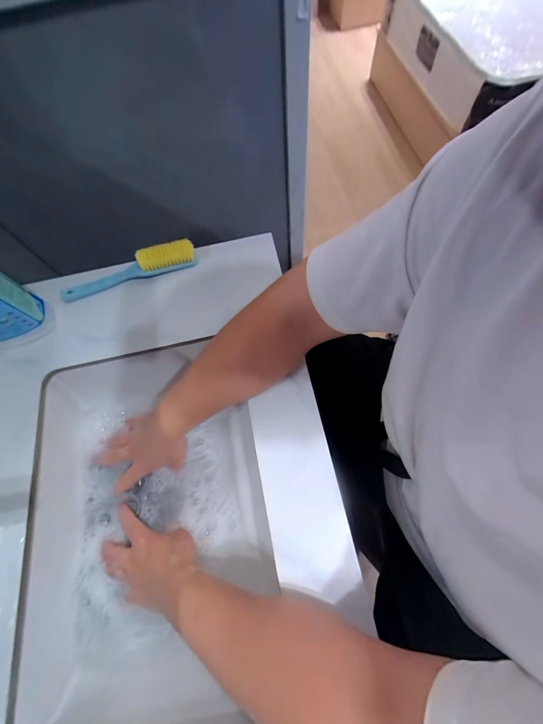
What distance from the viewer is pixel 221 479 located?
45.2cm

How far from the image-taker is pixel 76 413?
464 millimetres

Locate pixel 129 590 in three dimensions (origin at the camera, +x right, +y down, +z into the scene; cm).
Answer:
(-19.1, 30.8, 38.7)

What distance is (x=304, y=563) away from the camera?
327 mm

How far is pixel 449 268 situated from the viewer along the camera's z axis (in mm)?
214

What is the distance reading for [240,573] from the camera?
0.395 meters

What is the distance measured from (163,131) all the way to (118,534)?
68.5 cm

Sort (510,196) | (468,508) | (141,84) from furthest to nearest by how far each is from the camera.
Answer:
(141,84)
(468,508)
(510,196)

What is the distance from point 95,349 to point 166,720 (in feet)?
1.493

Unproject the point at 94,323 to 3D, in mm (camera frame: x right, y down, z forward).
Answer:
(-279, -61, 454)

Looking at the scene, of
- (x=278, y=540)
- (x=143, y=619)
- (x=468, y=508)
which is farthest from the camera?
(x=143, y=619)

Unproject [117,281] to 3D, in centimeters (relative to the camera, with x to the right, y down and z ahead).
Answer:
(-25.4, -13.3, 47.5)

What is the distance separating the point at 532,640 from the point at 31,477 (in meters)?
0.525

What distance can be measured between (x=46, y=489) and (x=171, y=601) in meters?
0.238

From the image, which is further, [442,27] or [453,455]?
[442,27]

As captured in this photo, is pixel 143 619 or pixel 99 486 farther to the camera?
pixel 99 486

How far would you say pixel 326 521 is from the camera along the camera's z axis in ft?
1.125

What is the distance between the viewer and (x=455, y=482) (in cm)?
27.8

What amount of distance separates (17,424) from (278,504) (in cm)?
38.7

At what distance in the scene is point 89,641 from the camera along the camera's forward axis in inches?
14.60

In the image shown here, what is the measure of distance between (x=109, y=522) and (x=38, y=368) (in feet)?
0.845

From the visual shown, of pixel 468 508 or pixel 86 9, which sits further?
pixel 86 9

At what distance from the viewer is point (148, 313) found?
0.453 m
